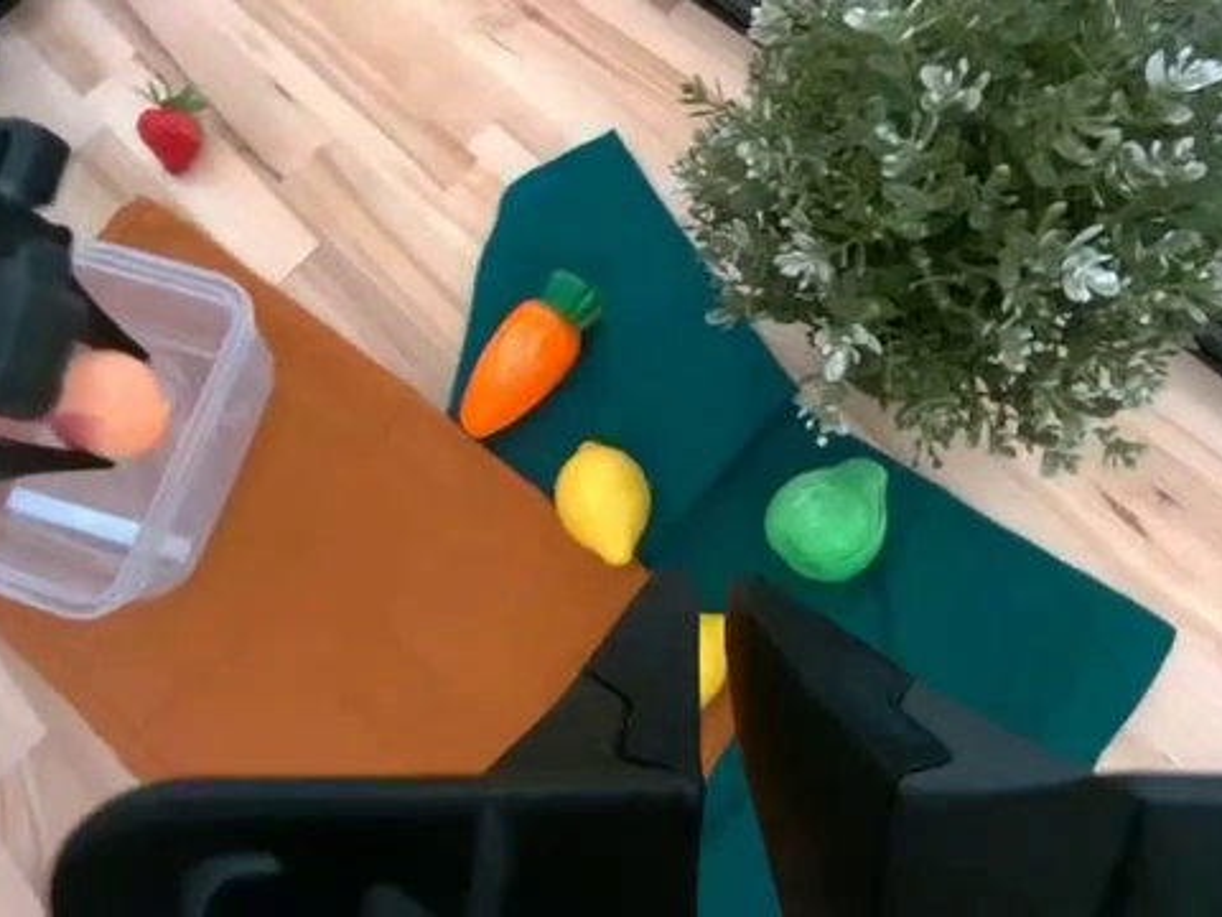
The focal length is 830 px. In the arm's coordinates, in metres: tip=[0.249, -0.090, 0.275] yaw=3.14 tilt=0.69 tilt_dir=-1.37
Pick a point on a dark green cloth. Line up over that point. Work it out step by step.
Dark green cloth: at (991, 620)
Going straight down, the gripper lands at: (738, 693)
Gap right in the picture ≈ 0.113 m
Gap up in the picture ≈ 0.031 m
Picture right, in the arm's axes = (cos(yaw), sin(yaw)) = (cos(3.14), sin(3.14)) = (-1.000, 0.002)
Picture up, in the arm's axes = (-sin(yaw), cos(yaw)) = (-0.002, -1.000)
Move = gap right * picture right + gap up * picture up = 0.113 * (-1.000, 0.002) + 0.031 * (-0.002, -1.000) = (-0.113, -0.031) m
New position = tip + move = (0.249, -0.090) + (-0.113, -0.031) = (0.136, -0.121) m
Distance to move = sqrt((-0.113)^2 + (-0.031)^2) = 0.117 m
Lined up before the move (within 0.02 m)? 0.117 >= 0.02, so no
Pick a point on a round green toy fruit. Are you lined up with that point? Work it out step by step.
Round green toy fruit: at (828, 508)
Going straight down, the gripper lands at: (738, 693)
Gap right in the picture ≈ 0.042 m
Gap up in the picture ≈ 0.074 m
Picture right, in the arm's axes = (cos(yaw), sin(yaw)) = (cos(3.14), sin(3.14)) = (-1.000, 0.002)
Picture up, in the arm's axes = (-sin(yaw), cos(yaw)) = (-0.002, -1.000)
Move = gap right * picture right + gap up * picture up = 0.042 * (-1.000, 0.002) + 0.074 * (-0.002, -1.000) = (-0.042, -0.074) m
New position = tip + move = (0.249, -0.090) + (-0.042, -0.074) = (0.207, -0.164) m
Distance to move = sqrt((-0.042)^2 + (-0.074)^2) = 0.085 m
Lined up (within 0.02 m)? 0.085 >= 0.02, so no
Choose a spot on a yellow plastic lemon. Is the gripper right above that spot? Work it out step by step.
Yellow plastic lemon: at (602, 487)
Going straight down, the gripper lands at: (738, 693)
Gap right in the picture ≈ -0.056 m
Gap up in the picture ≈ 0.088 m
Picture right, in the arm's axes = (cos(yaw), sin(yaw)) = (cos(3.14), sin(3.14)) = (-1.000, 0.002)
Picture up, in the arm's axes = (-sin(yaw), cos(yaw)) = (-0.002, -1.000)
Move = gap right * picture right + gap up * picture up = -0.056 * (-1.000, 0.002) + 0.088 * (-0.002, -1.000) = (0.056, -0.088) m
New position = tip + move = (0.249, -0.090) + (0.056, -0.088) = (0.305, -0.178) m
Distance to move = sqrt(0.056^2 + (-0.088)^2) = 0.104 m
Lined up (within 0.02 m)? 0.104 >= 0.02, so no
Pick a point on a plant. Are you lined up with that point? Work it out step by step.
Plant: at (991, 179)
Going straight down, the gripper lands at: (738, 693)
Gap right in the picture ≈ 0.079 m
Gap up in the picture ≈ 0.129 m
Picture right, in the arm's axes = (cos(yaw), sin(yaw)) = (cos(3.14), sin(3.14)) = (-1.000, 0.002)
Picture up, in the arm's axes = (-sin(yaw), cos(yaw)) = (-0.002, -1.000)
Move = gap right * picture right + gap up * picture up = 0.079 * (-1.000, 0.002) + 0.129 * (-0.002, -1.000) = (-0.079, -0.129) m
New position = tip + move = (0.249, -0.090) + (-0.079, -0.129) = (0.170, -0.219) m
Distance to move = sqrt((-0.079)^2 + (-0.129)^2) = 0.151 m
Lined up (within 0.02 m)? 0.151 >= 0.02, so no
